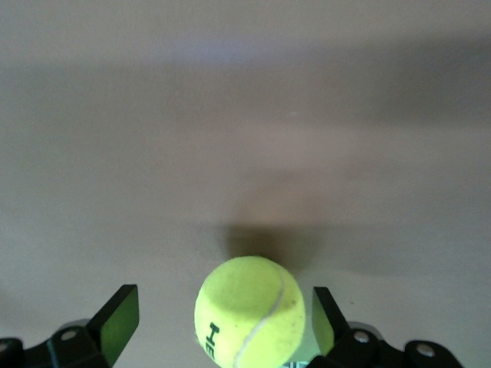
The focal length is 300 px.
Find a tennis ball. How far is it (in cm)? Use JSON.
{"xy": [249, 310], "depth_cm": 14.7}
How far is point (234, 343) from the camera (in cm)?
14.2
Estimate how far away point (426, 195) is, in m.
0.16
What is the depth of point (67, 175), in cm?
20.4
